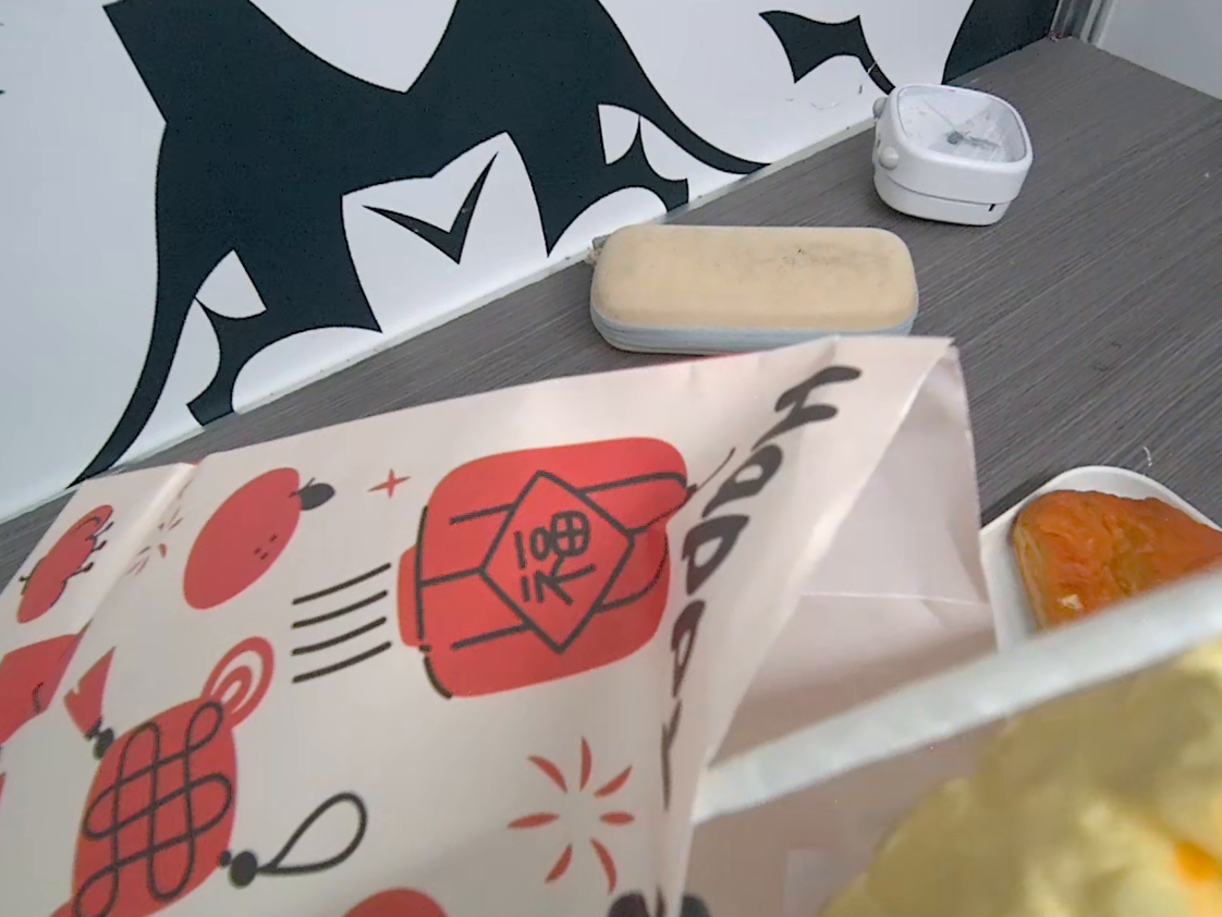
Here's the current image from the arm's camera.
breadth of the small white clock at [948, 136]: 97 mm
